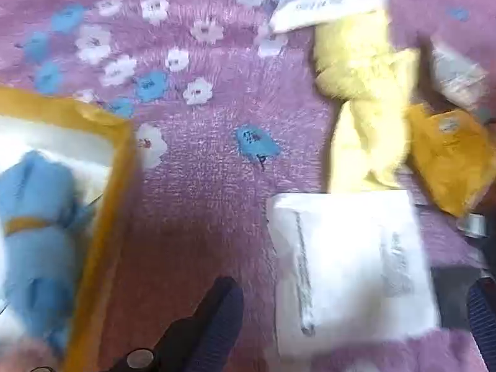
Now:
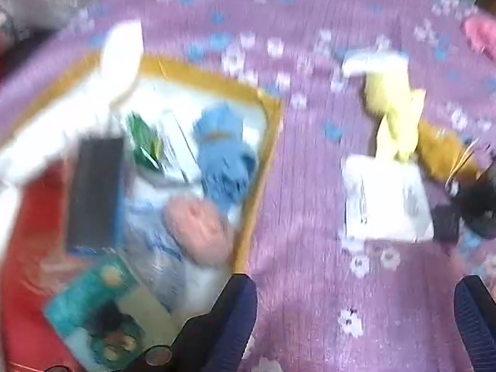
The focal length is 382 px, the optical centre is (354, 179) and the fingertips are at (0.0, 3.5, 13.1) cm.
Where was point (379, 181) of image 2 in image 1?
[337, 237]
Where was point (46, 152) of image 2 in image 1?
out of view
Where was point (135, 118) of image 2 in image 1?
out of view
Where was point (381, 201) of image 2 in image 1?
[340, 276]
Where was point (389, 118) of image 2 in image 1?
[355, 105]
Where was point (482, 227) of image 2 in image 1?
out of view
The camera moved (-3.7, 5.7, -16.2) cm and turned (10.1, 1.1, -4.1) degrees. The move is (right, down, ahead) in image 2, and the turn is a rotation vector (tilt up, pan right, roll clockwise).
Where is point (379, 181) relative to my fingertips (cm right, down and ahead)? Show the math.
Same point in image 1: (337, 237)
Lens distortion: small
Without the rotation = (337, 237) rotated by (-10.1, -1.1, 4.1) degrees = (322, 307)
Disparity in y = 307 - 181 = 126 px
Pixels from centre = 307 - 179 = 128 px
Depth = (focal length * move down - pixels from centre * move ahead) / disparity = (382 * 5.7 - 128 * (-16.2)) / 126 = (2177.4 - (-2073.6)) / 126 = 4251 / 126 = 33.7 cm
Right of the camera = (x - centre x) * depth / focal length = (379 - 354) * 33.7 / 382 = 2.2 cm
Down from the camera = (y - centre y) * depth / focal length = (181 - 179) * 33.7 / 382 = 0.2 cm
Offset = (right, down, depth) - fingertips = (2.2, 0.2, 33.7) - (0.0, 3.5, 13.1) = (2.2, -3.3, 20.6) cm
Between the fingers? no
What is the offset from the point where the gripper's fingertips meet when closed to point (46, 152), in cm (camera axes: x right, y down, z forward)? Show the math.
Same point in image 1: out of view, so can't triangulate
Estimated depth ~ 18.7 cm
Right of the camera ~ -19.9 cm
Down from the camera ~ -1.8 cm
Offset = (right, down, depth) - fingertips = (-19.9, -1.8, 18.7) - (0.0, 3.5, 13.1) = (-19.9, -5.3, 5.6) cm
Between the fingers? no
